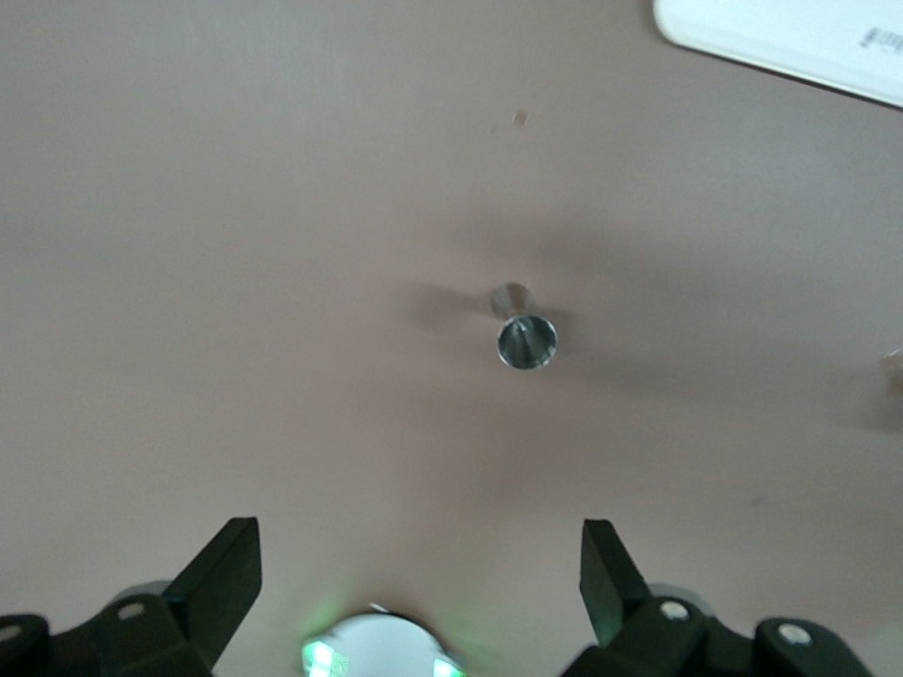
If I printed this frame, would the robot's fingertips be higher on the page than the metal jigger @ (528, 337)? no
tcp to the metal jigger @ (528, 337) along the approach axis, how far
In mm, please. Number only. 280
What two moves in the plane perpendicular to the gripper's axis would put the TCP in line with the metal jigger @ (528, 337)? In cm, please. right: 6.8, then up: 4.3
